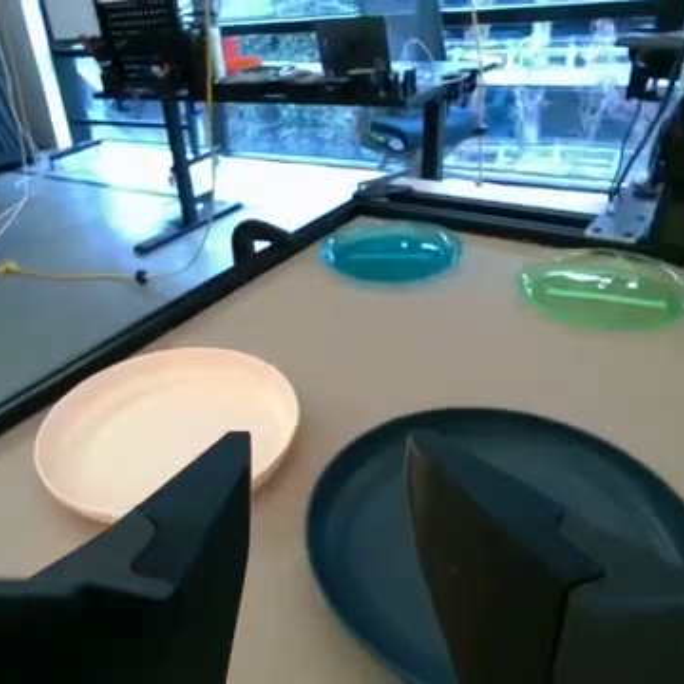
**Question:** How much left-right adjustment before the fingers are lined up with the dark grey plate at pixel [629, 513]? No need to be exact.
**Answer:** My estimate is 181 mm right.

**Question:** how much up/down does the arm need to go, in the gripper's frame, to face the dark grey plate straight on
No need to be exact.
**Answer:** A correction of 139 mm down.

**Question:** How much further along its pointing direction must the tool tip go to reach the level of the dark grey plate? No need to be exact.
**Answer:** Approximately 180 mm.

